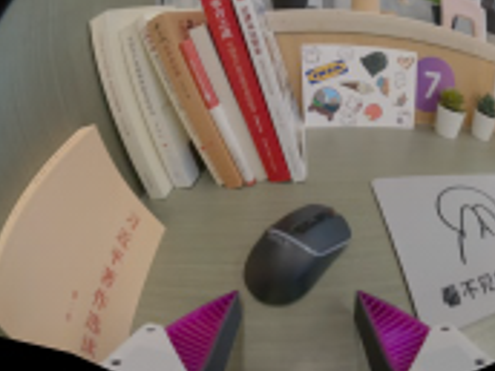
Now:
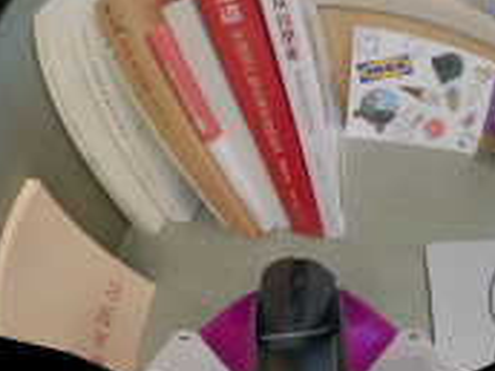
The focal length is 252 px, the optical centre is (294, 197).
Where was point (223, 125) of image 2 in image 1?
[220, 97]
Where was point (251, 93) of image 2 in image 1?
[237, 75]
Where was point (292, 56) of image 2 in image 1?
[257, 52]
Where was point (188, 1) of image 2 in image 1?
[203, 27]
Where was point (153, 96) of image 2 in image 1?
[181, 79]
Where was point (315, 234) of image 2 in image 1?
[285, 179]
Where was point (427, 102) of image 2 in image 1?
[363, 92]
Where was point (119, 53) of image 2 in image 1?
[162, 53]
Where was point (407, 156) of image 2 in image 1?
[353, 134]
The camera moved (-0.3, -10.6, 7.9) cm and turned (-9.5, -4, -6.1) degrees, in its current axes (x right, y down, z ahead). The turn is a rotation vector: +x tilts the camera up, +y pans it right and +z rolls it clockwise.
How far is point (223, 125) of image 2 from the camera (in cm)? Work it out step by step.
Same point in image 1: (220, 97)
Lens distortion: too large to triangulate
Estimated depth ≈ 14.7 cm
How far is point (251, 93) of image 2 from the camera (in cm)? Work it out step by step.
Same point in image 1: (237, 75)
Lens distortion: too large to triangulate
Estimated depth ≈ 12.7 cm
